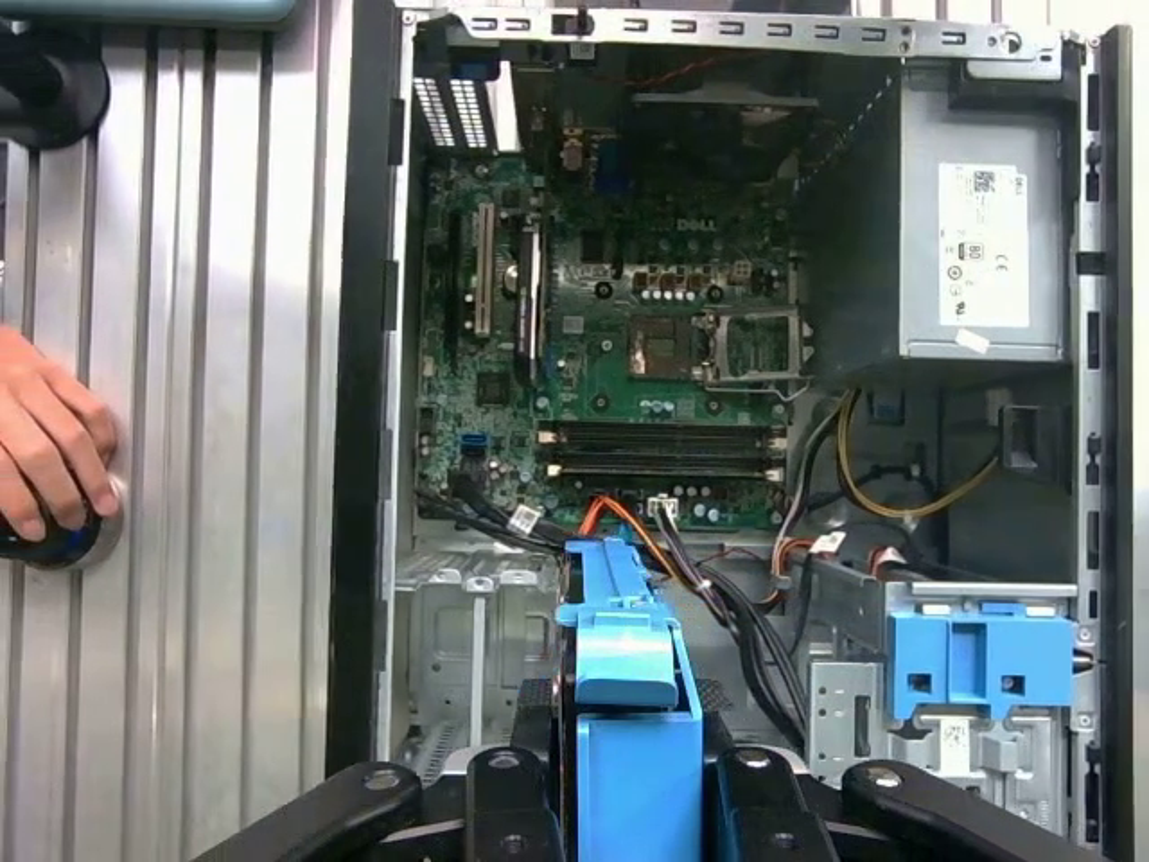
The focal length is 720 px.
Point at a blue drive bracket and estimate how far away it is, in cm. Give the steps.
Pixel: (999, 659)
Edges: (891, 660), (1070, 660)
Span in pixels = 1070 - 891 = 179 px
True span ≈ 8.2 cm
Depth = focal length * true span / span in pixels = 720 * 8.2 / 179 = 33.0 cm
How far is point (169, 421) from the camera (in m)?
0.487
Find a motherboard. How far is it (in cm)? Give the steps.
Pixel: (613, 349)
Edges: (602, 493), (620, 192)
Span in pixels = sqrt((620 - 602)^2 + (493 - 192)^2) = 302 px
True span ≈ 20.1 cm
Depth = focal length * true span / span in pixels = 720 * 20.1 / 302 = 47.9 cm
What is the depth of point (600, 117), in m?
0.408
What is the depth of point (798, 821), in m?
0.095
